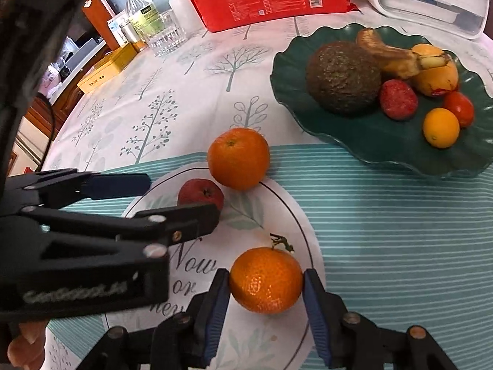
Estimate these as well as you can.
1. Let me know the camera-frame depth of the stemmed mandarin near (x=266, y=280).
10.3 centimetres, roughly.
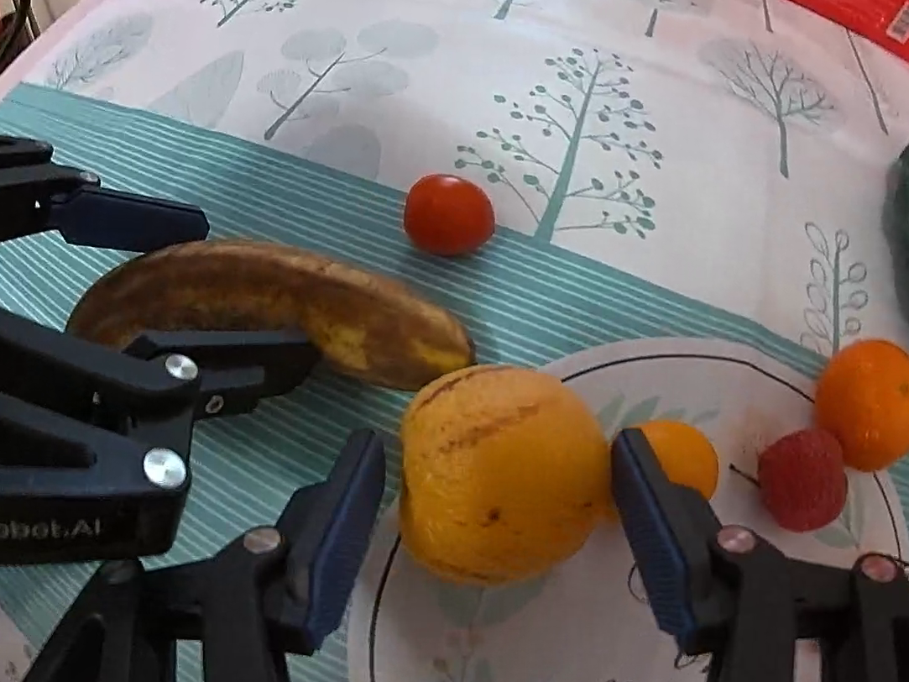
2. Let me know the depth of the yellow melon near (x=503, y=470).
9.8 centimetres, roughly.
